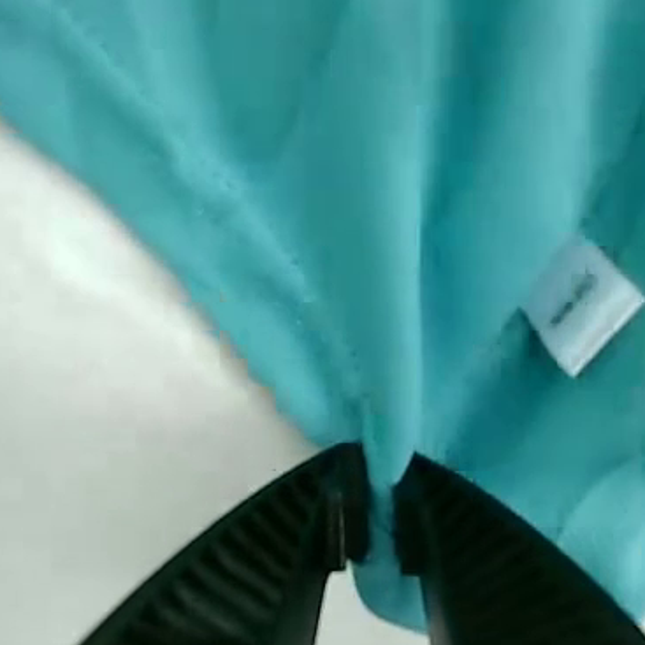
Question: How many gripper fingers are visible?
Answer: Two gripper fingers are visible.

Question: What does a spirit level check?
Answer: A spirit level checks whether a surface is perfectly horizontal or vertical.

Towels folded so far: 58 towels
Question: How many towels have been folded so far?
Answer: 58 towels have been folded so far.

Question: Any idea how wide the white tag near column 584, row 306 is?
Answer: About 17 millimeters.

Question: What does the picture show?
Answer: A black two-fingered gripper is pinching a piece of teal fabric over a white surface.

